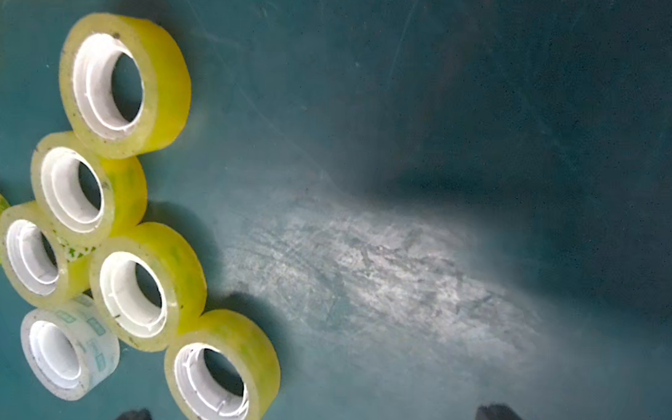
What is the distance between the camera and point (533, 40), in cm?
Point (533, 40) sits about 11.7 cm away.
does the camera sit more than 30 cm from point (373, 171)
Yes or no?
No
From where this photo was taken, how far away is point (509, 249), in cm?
I'd estimate 13.1 cm.
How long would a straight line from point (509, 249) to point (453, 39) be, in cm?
Looks like 6.1 cm.
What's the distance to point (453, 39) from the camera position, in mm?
123 mm from the camera.
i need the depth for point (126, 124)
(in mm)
Maybe 158 mm.
